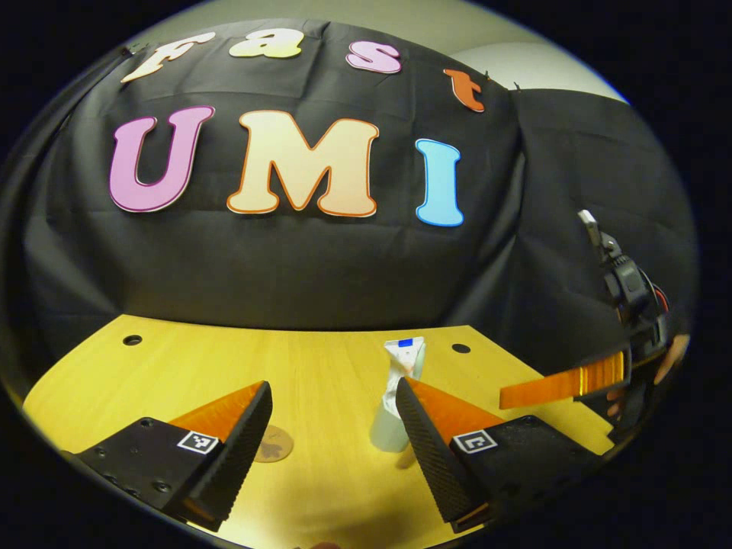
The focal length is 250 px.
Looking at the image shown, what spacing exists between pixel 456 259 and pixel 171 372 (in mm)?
793

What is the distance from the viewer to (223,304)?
0.53 m

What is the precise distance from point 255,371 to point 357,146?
2.003ft

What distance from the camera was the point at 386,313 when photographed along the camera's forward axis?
68.2 centimetres

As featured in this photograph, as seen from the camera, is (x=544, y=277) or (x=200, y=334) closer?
(x=200, y=334)

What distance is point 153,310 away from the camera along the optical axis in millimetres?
457

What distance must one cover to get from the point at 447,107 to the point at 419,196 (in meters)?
0.38

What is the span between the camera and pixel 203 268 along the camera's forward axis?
0.48m

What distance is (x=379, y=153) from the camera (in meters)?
0.54

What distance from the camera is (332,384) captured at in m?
0.41

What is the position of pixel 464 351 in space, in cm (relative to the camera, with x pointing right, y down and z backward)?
(27.6, 23.3, -60.1)

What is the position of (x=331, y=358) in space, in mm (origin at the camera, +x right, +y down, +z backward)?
(-73, 211, -503)

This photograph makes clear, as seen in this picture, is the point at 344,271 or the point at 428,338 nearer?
the point at 344,271

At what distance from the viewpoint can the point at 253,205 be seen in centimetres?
47.5

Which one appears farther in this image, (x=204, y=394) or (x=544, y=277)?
(x=544, y=277)

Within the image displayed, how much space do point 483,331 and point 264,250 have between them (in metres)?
0.79

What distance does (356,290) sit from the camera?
628 millimetres

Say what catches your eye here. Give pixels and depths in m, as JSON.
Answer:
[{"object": "cup", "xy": [385, 428], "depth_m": 0.254}, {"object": "coaster", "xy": [273, 444], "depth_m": 0.237}]
